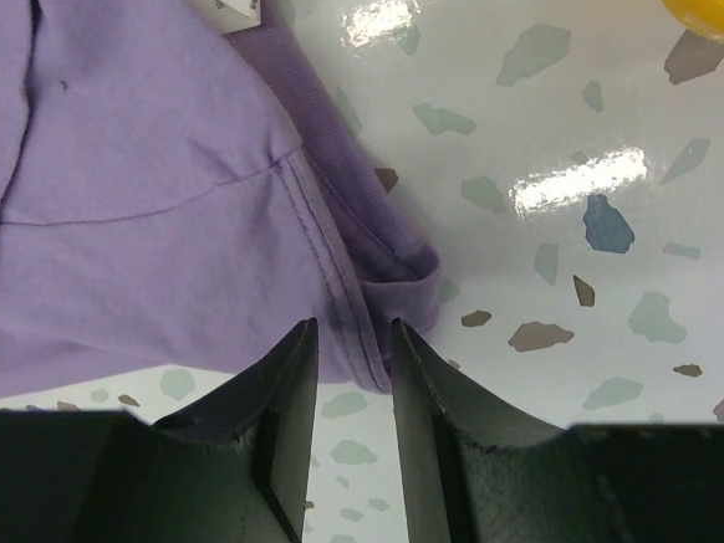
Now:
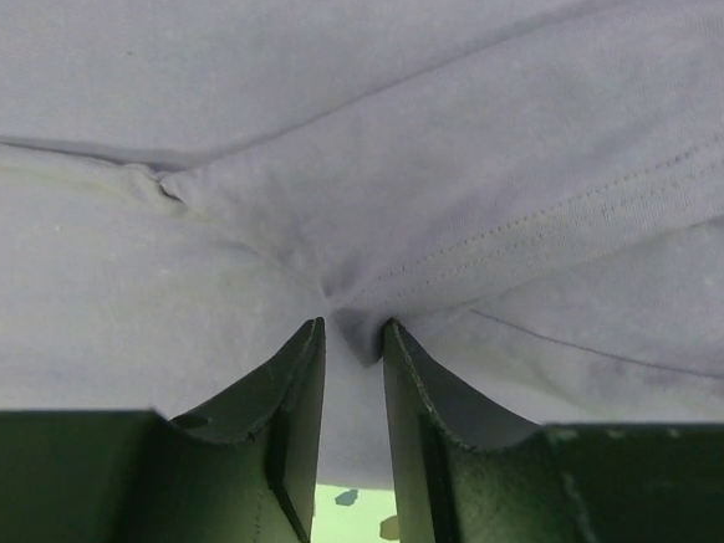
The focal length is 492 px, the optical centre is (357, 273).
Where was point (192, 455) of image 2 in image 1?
on the gripper
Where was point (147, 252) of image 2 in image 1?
out of view
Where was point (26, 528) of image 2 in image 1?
on the gripper
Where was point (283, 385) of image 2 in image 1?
on the gripper
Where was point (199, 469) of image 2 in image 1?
on the gripper
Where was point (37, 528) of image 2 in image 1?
on the gripper
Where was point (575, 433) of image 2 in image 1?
on the gripper
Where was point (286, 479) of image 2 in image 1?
on the gripper
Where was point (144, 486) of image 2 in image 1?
on the gripper
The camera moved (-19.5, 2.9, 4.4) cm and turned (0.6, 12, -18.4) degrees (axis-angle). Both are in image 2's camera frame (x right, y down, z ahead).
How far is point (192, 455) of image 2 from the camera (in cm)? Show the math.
Same point in image 1: it moves with the camera, so can't triangulate
Depth by eye ≈ 4.3 cm
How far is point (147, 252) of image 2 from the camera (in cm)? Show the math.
Same point in image 1: out of view, so can't triangulate
Depth by eye ≈ 16.5 cm
